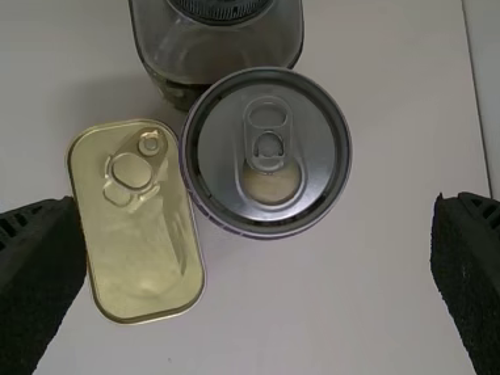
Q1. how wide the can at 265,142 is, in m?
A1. Around 0.055 m

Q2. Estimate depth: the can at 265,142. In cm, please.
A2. Around 16.4 cm

